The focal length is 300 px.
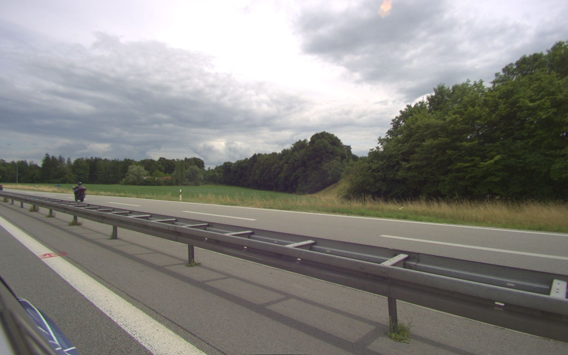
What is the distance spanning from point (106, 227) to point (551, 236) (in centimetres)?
1518

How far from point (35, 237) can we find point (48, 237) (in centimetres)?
29

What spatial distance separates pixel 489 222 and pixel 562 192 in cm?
1715

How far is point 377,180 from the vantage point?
103 feet

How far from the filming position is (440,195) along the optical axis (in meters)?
29.6

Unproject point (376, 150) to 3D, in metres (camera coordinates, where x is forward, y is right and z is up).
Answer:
(32.92, 10.78, 2.79)

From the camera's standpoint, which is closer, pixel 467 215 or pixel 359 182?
pixel 467 215

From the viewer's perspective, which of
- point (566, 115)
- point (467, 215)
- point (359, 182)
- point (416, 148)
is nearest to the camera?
point (467, 215)

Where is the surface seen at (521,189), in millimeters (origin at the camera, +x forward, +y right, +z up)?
(22498, 18485, -989)

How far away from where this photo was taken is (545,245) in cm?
737

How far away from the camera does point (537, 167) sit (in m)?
21.5

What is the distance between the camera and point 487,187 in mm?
24041

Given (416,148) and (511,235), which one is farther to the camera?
(416,148)

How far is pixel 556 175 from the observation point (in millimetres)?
20416

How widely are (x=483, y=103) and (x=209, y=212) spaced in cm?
2518

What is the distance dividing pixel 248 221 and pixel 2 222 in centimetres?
927

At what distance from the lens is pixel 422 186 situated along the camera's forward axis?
30.2m

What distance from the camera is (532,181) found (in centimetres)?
2299

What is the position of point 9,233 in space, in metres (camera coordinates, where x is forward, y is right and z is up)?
(8.69, -7.96, -1.62)

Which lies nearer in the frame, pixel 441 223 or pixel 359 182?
pixel 441 223

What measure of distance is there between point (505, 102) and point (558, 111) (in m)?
3.71

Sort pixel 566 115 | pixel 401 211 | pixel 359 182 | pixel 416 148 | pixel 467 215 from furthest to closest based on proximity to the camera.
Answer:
pixel 359 182, pixel 416 148, pixel 566 115, pixel 401 211, pixel 467 215

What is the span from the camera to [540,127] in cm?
2366
